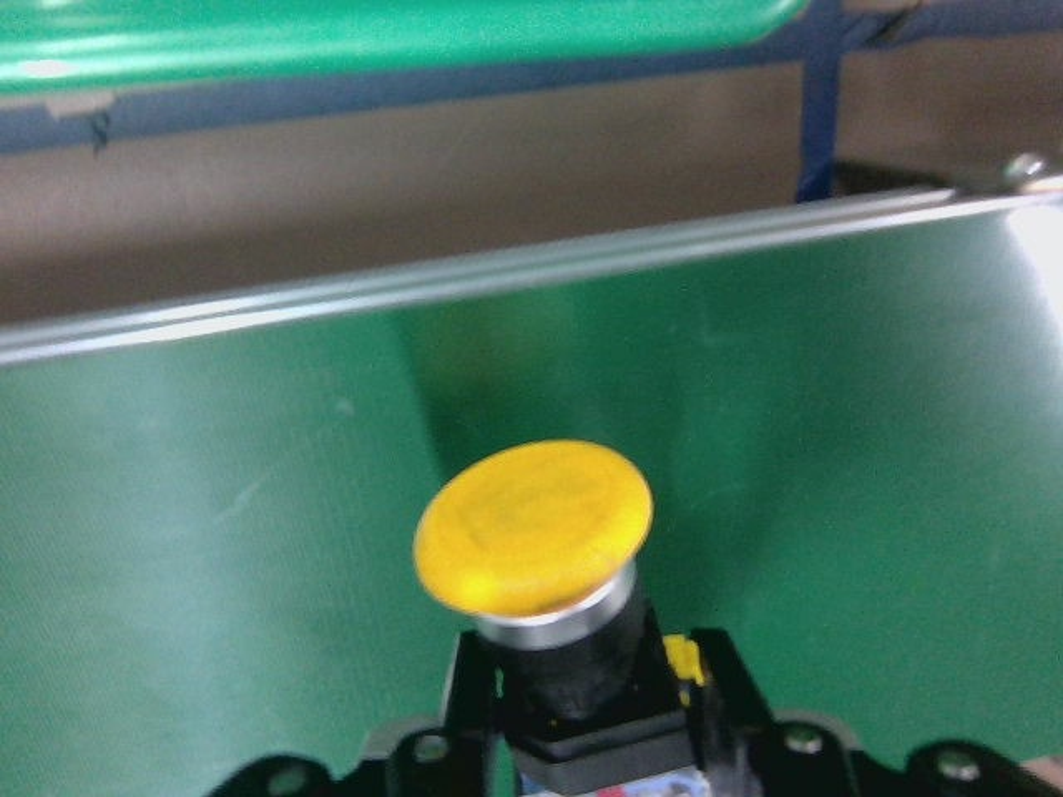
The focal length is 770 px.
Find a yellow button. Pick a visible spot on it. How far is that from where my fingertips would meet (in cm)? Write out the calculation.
Where the fingertips would meet: pixel (591, 676), depth ≈ 16.0 cm
Yellow button: pixel (533, 527), depth ≈ 13.6 cm
Ahead = object depth - fingertip depth = 13.6 - 16.0 = -2.4 cm
Right of the fingertips ≈ -1.2 cm
Down from the fingertips ≈ -3.5 cm
Distance = sqrt(ahead^2 + right^2 + down^2) = sqrt((-2.4)^2 + (-1.2)^2 + (-3.5)^2) = 4.4 cm
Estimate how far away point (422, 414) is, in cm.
16.9
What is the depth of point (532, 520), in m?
0.138
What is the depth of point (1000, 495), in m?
0.182
